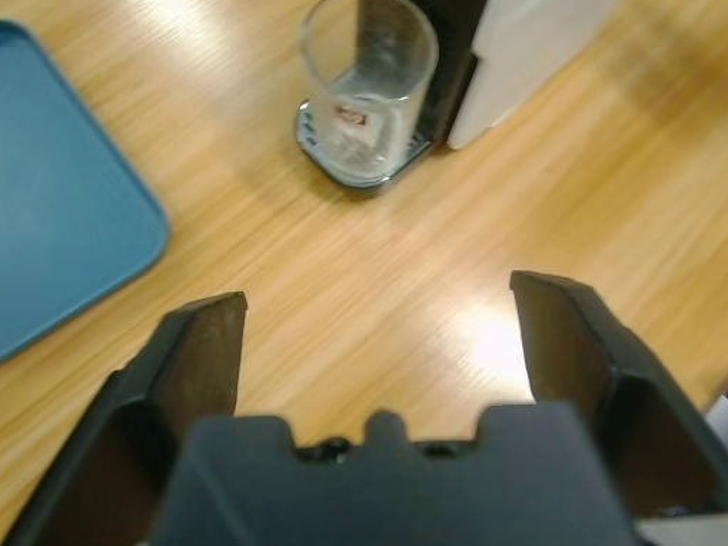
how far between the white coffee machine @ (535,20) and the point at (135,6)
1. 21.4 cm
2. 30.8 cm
2. 30.8 cm
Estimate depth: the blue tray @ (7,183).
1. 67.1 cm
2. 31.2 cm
2. 31.2 cm
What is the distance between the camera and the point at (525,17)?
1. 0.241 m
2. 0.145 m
1. 0.241 m
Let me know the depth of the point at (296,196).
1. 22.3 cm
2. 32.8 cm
2. 32.8 cm
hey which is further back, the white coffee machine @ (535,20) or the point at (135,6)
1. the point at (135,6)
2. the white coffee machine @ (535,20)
1. the point at (135,6)
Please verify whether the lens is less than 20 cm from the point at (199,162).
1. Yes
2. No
2. No
